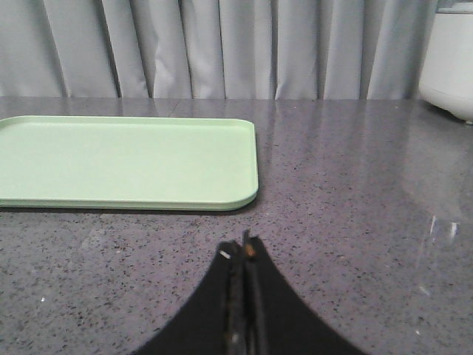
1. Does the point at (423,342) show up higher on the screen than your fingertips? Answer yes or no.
No.
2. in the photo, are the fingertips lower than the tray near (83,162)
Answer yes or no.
Yes.
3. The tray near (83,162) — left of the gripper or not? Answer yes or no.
Yes.
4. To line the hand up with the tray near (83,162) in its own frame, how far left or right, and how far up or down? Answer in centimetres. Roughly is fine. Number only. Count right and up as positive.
(-18, -7)
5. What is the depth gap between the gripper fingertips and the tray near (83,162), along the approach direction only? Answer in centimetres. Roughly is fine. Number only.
30
